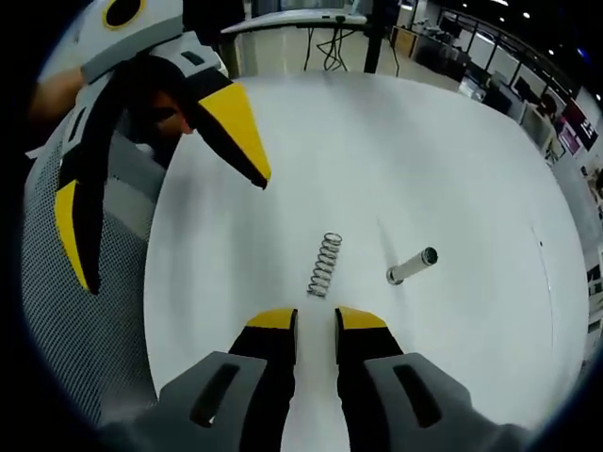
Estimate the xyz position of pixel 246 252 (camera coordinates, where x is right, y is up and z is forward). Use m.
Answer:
(-0.054, -0.026, 0.165)

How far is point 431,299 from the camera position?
0.146 metres

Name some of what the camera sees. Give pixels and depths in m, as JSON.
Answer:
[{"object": "pin", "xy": [414, 266], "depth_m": 0.119}, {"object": "spring", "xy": [325, 265], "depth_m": 0.160}]

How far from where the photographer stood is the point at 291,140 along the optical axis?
0.233 m

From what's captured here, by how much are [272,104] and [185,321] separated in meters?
0.318

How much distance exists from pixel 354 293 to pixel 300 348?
2.44 inches

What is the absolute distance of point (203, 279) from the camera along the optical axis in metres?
0.152

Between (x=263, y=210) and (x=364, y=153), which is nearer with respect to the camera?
(x=263, y=210)

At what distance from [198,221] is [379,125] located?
0.883 feet

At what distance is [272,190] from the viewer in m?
0.196

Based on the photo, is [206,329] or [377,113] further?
[377,113]

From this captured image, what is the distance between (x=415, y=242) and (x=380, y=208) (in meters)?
0.049

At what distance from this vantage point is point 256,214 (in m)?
0.183

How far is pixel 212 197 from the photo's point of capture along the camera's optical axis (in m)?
0.191

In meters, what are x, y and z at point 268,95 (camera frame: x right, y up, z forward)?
(-0.071, 0.223, 0.295)

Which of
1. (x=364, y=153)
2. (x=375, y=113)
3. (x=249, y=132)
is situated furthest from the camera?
(x=375, y=113)

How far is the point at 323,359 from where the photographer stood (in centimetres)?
12.5

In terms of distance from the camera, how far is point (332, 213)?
18.5 centimetres
